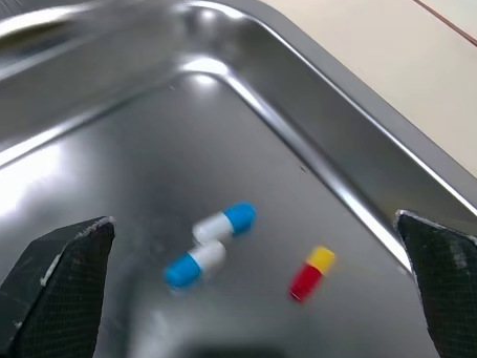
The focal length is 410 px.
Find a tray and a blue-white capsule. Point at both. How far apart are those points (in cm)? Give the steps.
Tray: at (169, 107), depth ≈ 18.1 cm
Blue-white capsule: at (234, 220), depth ≈ 14.9 cm
Difference in the image plane ≈ 5.6 cm
Depth difference = 18.1 − 14.9 = 3.2 cm
Straight-line distance = √(difference in the image plane² + depth difference²) = √(5.6² + 3.2²) = 6.4 cm
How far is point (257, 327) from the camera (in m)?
0.132
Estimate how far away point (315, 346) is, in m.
0.129
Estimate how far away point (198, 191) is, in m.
0.159
